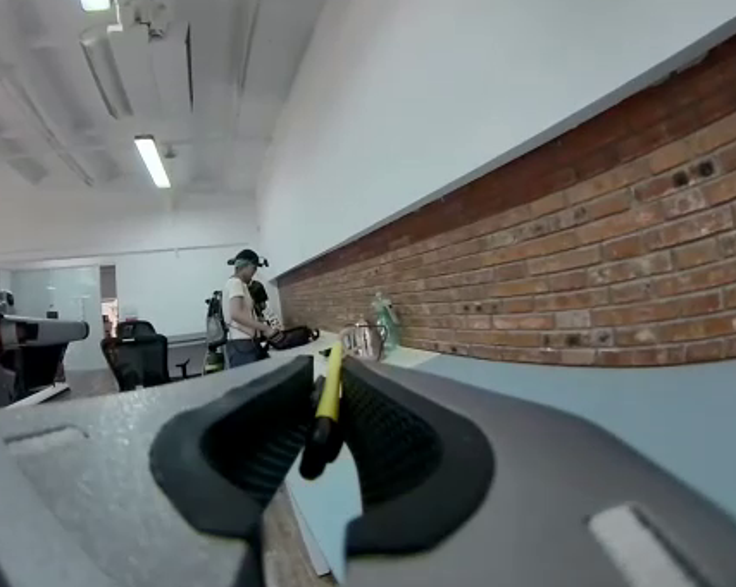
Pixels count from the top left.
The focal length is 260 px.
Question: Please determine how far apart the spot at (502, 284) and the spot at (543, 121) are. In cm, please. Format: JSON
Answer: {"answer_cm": 53.0}

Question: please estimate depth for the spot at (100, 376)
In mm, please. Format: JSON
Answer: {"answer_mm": 3050}

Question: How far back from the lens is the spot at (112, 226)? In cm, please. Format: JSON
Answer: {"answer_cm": 294.1}

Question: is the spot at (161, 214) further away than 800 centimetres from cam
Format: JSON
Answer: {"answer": false}

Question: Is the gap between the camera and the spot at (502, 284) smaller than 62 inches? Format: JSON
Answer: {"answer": true}

